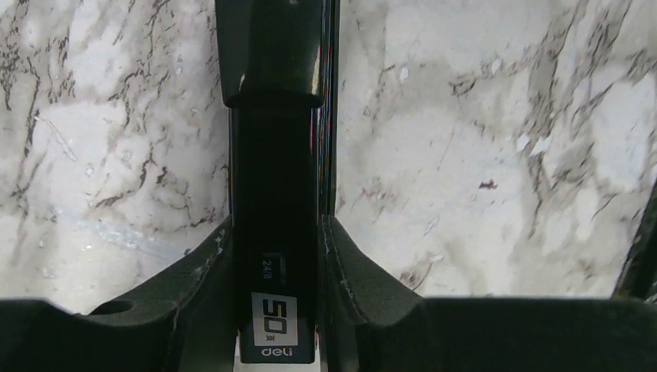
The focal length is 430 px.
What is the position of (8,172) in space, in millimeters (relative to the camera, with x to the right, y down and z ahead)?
(-113, -5, 145)

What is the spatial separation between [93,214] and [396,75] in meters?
0.13

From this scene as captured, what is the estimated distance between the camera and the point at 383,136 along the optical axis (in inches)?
7.24

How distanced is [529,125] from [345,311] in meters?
0.17

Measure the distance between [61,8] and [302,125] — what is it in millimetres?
104

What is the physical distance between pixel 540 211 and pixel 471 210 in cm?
3.8

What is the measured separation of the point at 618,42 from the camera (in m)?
0.21

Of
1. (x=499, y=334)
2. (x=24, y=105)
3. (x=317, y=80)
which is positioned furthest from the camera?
(x=24, y=105)

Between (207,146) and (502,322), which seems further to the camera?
(207,146)

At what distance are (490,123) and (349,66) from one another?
0.233 ft

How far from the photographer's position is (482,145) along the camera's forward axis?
0.651 ft

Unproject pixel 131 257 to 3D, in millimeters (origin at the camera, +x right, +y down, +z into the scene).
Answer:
(-75, 27, 160)

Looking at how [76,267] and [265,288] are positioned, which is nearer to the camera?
[265,288]

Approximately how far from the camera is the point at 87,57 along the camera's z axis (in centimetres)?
14.7

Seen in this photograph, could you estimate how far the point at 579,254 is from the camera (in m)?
0.22

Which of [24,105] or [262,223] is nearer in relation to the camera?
[262,223]

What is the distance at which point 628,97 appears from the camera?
21.9 cm

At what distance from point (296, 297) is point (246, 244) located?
0.071 feet

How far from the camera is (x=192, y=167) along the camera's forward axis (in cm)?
16.3

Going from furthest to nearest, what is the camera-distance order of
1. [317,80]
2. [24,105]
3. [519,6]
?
[519,6]
[24,105]
[317,80]

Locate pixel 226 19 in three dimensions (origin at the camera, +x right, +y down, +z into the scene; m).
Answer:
(-0.024, -0.039, 0.099)

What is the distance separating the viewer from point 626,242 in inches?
9.06

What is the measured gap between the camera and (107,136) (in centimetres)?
15.3
